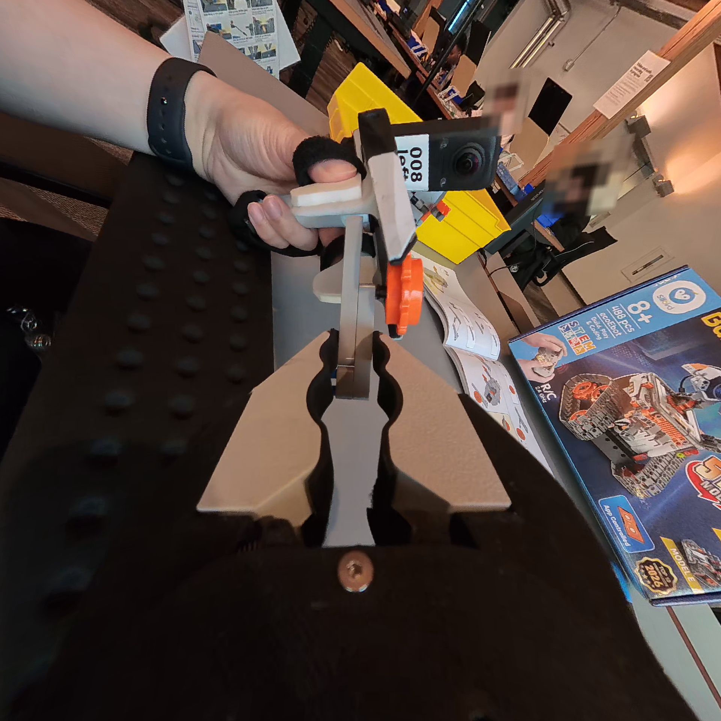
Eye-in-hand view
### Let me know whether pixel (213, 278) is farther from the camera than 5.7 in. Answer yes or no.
Yes.

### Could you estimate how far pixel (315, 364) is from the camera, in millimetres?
108

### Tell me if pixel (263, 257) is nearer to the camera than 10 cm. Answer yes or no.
No.

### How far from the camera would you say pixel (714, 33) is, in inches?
90.0

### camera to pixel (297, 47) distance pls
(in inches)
106.4

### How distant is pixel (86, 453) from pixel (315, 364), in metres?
0.094

